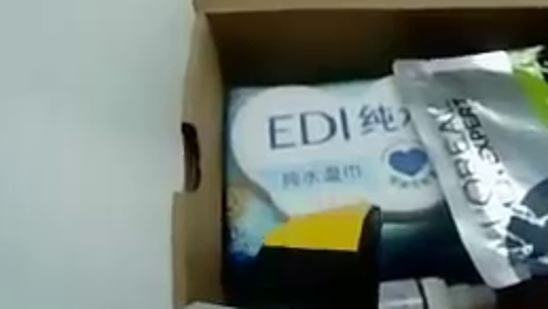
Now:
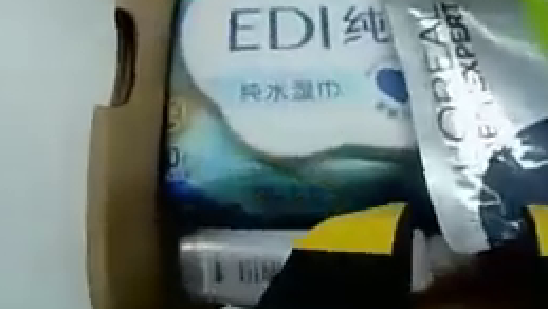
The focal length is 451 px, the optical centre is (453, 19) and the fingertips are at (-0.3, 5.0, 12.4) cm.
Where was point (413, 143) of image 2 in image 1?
[438, 207]
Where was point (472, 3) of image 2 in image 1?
[479, 94]
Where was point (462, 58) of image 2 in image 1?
[476, 140]
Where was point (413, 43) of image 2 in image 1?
[435, 134]
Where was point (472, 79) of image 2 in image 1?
[487, 155]
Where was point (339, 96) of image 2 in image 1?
[361, 175]
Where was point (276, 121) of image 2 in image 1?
[313, 199]
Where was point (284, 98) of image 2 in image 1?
[317, 181]
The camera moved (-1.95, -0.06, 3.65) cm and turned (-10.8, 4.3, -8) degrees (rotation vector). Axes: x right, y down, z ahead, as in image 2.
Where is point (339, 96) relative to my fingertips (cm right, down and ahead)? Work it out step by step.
Same point in image 1: (361, 175)
Lens distortion: too large to triangulate
Estimated depth ≈ 14.1 cm
Right of the camera ≈ -3.7 cm
Down from the camera ≈ 2.5 cm
From the fingertips = (right, down, depth) - fingertips = (-3.7, 2.5, 14.1) - (-0.3, 5.0, 12.4) = (-3.4, -2.5, 1.7) cm
Would closing now pinch that exact spot? no
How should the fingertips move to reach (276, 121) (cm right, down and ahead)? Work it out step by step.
Same point in image 1: (313, 199)
Lens distortion: too large to triangulate
Estimated depth ≈ 13.0 cm
Right of the camera ≈ -5.5 cm
Down from the camera ≈ 3.2 cm
From the fingertips = (right, down, depth) - fingertips = (-5.5, 3.2, 13.0) - (-0.3, 5.0, 12.4) = (-5.2, -1.8, 0.6) cm
Would closing now pinch that exact spot? no
